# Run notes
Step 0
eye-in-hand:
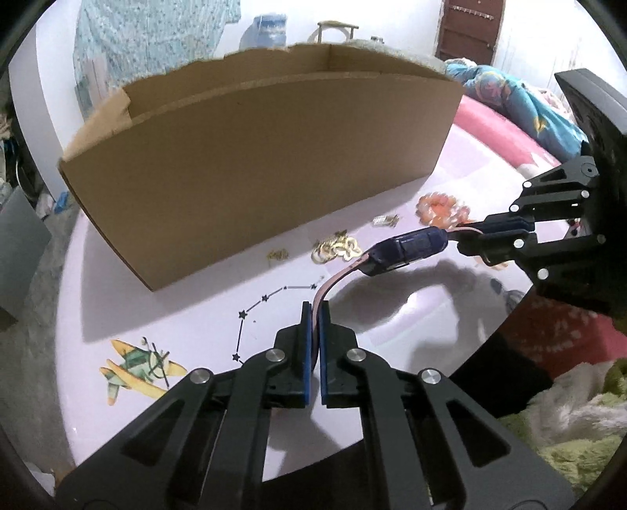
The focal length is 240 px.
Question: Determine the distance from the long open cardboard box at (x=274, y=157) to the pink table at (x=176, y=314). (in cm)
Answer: 11.2

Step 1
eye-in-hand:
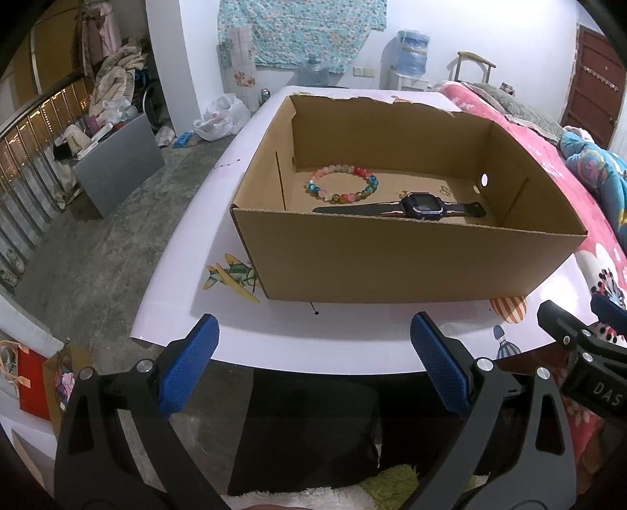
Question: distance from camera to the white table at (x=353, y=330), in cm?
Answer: 19.4

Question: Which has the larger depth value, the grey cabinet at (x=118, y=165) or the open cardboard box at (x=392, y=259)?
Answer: grey cabinet

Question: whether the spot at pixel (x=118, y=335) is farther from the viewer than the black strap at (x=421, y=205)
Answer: Yes.

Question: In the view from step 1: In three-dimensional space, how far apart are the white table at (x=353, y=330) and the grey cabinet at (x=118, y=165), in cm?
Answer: 146.9

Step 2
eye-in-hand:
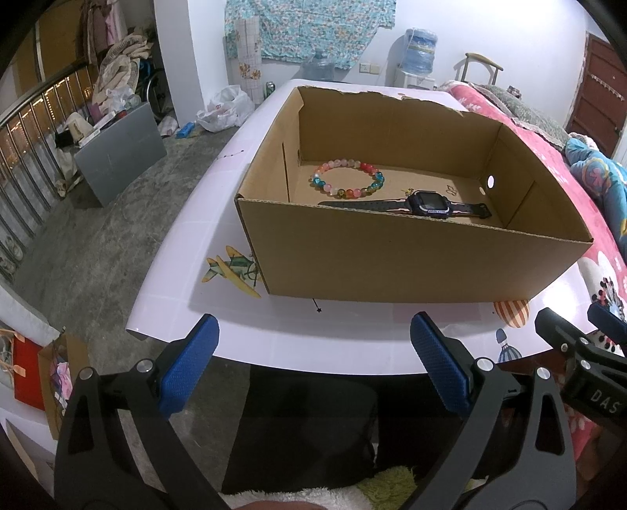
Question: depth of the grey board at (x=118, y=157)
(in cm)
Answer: 92.8

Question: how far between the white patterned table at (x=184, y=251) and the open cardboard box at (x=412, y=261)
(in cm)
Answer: 22.2

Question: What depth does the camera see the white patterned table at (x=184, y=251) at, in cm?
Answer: 23.4

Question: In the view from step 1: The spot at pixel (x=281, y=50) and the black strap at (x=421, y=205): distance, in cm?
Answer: 199.6

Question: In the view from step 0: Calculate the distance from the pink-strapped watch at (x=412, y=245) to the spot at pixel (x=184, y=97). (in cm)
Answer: 30.0

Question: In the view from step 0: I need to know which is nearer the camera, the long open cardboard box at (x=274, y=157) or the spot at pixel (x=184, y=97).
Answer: long open cardboard box at (x=274, y=157)

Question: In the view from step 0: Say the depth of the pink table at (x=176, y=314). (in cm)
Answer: 12.8

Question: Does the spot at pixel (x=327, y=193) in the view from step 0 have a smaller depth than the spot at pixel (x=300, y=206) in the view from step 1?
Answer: Yes.

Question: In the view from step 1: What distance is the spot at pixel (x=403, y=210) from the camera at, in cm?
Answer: 26.5

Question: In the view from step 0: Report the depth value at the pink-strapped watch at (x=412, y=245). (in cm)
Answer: 11.5

